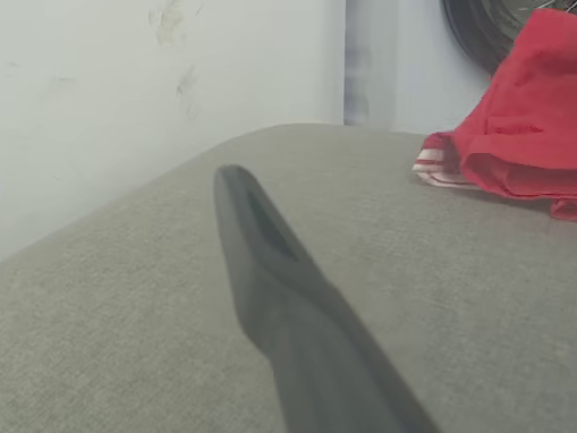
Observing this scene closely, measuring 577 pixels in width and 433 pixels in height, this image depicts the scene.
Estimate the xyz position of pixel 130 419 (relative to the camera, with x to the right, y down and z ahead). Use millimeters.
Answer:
(-59, 78, 214)

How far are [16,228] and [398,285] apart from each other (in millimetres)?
375

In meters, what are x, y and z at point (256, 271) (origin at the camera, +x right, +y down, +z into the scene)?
(-0.005, 0.008, 0.082)

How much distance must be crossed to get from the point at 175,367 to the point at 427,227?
18.9cm

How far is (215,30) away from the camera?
743 millimetres

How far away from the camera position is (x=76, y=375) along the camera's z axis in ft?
0.766

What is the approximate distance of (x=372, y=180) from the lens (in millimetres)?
438

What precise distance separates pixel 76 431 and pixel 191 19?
591mm

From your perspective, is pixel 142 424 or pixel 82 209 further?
pixel 82 209

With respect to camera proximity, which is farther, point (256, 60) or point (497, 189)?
point (256, 60)

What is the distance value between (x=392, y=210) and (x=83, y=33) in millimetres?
359

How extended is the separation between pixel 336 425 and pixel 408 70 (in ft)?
3.660

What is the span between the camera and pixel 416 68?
3.664 ft

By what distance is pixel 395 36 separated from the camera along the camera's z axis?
110.1cm

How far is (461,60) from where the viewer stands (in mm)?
1095

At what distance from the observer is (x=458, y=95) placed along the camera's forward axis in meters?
1.120

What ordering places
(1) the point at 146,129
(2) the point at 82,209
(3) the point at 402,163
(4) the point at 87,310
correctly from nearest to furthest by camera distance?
1. (4) the point at 87,310
2. (3) the point at 402,163
3. (2) the point at 82,209
4. (1) the point at 146,129

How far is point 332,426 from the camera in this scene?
0.224 ft

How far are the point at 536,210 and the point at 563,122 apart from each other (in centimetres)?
5.7

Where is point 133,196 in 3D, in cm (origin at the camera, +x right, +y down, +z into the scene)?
(-12.1, -1.4, 43.3)

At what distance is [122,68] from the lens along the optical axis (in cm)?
60.0

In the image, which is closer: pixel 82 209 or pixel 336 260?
pixel 336 260

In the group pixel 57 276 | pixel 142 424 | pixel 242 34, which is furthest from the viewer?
pixel 242 34
